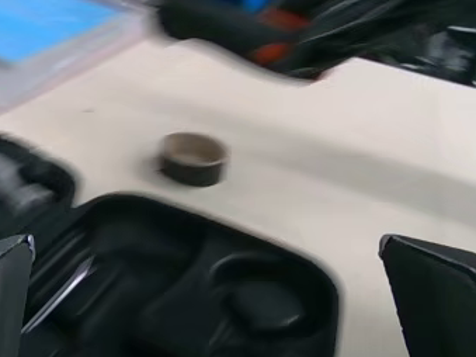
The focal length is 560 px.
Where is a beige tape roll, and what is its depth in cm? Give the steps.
Position in the image: (194, 158)
Edge pixels: (160, 148), (222, 169)
Size in the image = √((222 - 160)² + (169 - 148)²) = 65 px
Real size ≈ 4.6 cm
Distance from the camera = focal length · real size / size in the image = 560 · 4.6 / 65 = 39.6 cm
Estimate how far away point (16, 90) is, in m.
0.452
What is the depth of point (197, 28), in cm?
21.1
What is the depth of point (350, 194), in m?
0.399
